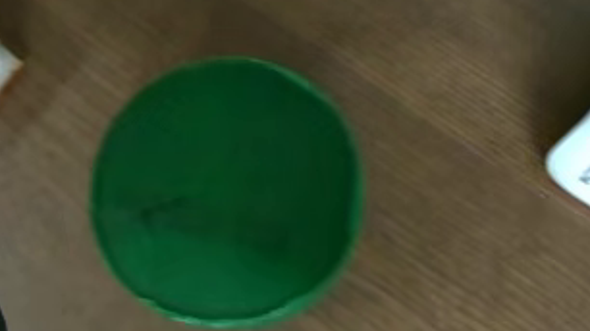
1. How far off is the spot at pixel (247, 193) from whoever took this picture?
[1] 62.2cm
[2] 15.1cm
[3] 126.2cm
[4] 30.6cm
[2] 15.1cm
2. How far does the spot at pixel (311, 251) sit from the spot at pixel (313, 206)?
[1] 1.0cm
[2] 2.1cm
[1] 1.0cm
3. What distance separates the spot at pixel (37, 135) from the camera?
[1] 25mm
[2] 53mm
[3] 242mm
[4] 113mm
[3] 242mm
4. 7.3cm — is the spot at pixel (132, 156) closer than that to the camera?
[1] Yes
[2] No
[2] No
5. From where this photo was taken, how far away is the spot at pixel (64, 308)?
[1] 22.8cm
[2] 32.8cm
[1] 22.8cm
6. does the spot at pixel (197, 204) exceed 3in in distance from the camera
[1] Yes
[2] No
[1] Yes
